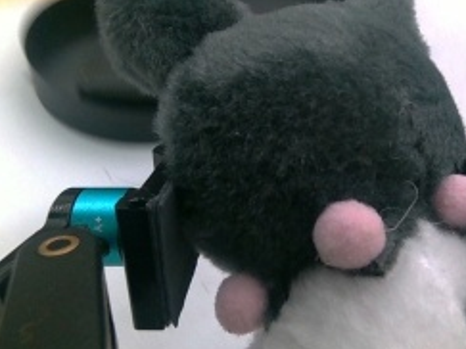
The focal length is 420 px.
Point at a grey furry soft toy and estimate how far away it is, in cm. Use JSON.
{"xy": [311, 129], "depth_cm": 7.4}
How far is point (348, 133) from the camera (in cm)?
7.4
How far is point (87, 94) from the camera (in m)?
0.259
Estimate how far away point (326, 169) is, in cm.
7.4
